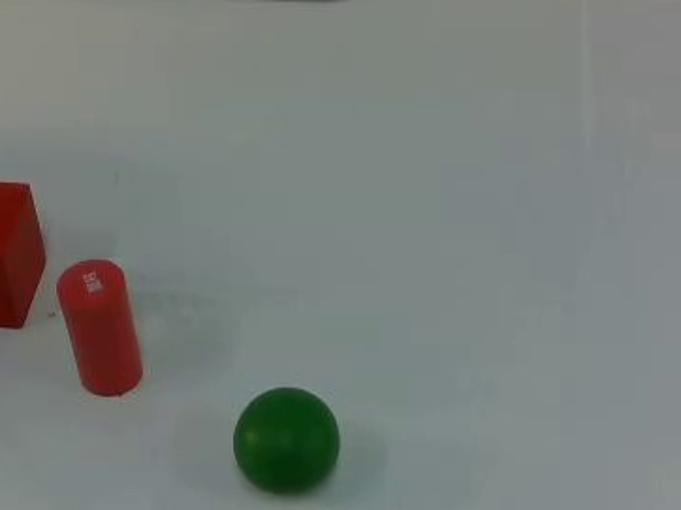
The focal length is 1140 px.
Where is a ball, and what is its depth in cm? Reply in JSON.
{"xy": [286, 431], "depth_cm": 44.5}
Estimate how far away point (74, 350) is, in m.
0.49
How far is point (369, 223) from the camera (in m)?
0.57
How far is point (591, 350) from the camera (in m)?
0.51
